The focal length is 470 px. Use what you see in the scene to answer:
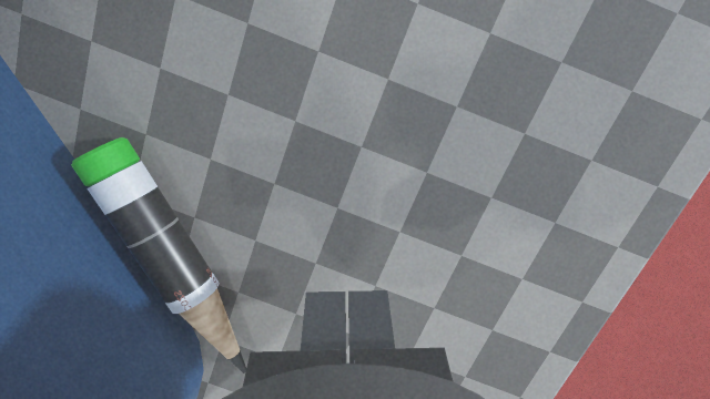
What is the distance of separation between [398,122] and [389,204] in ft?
0.085

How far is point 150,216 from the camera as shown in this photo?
0.456 ft

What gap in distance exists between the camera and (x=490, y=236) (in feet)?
0.483

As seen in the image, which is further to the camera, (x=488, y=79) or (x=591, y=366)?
(x=591, y=366)

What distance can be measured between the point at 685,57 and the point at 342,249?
0.112 meters

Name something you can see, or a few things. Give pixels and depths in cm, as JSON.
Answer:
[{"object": "marker", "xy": [158, 241], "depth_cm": 14.0}]

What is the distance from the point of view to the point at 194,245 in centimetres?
15.1

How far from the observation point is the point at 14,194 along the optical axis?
0.411 ft

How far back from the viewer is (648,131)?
13.2 centimetres

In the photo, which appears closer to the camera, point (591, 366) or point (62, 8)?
point (62, 8)

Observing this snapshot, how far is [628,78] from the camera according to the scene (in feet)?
0.421

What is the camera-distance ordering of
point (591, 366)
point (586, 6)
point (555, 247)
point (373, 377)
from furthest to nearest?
point (591, 366), point (555, 247), point (586, 6), point (373, 377)

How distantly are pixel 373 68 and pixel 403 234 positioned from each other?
0.052 meters

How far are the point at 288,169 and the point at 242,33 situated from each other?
0.136 feet

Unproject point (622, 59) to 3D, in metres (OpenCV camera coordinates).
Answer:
(0.073, -0.038, 0.127)

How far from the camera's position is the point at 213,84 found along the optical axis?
13.9 cm

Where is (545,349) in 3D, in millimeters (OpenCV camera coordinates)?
(65, 51, 159)

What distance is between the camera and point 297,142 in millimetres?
142
